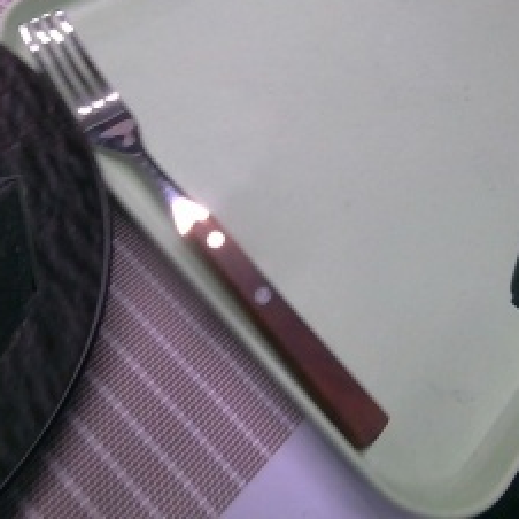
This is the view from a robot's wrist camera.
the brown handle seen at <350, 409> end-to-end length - 9.8 centimeters
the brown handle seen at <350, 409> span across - 1.4 centimeters
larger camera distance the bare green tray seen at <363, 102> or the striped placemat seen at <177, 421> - the bare green tray
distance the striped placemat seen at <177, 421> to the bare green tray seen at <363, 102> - 17.1 centimeters
